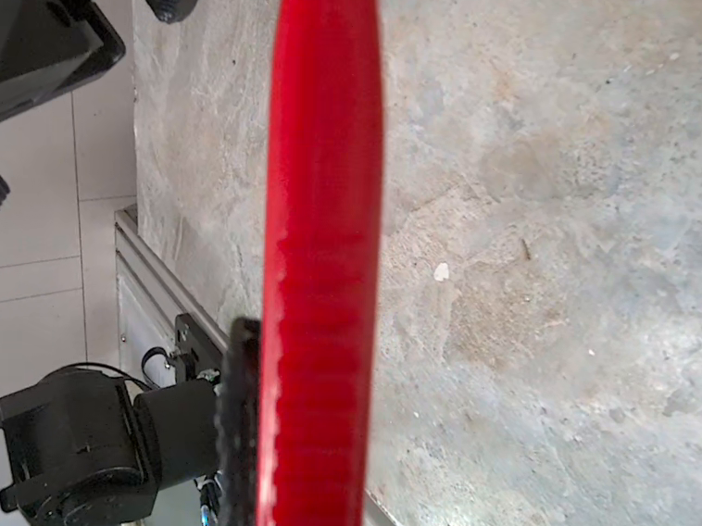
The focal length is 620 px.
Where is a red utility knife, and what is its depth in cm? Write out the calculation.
Position in the image: (321, 249)
Opposite edges: (262, 330), (374, 334)
Apparent size = √((374 − 262)² + (334 − 330)²) = 112 px
Actual size ≈ 1.2 cm
Distance from the camera = focal length × actual size / apparent size = 620 × 1.2 / 112 = 6.6 cm
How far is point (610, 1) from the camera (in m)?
0.179
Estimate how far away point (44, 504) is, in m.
0.351
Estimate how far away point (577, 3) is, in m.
0.188
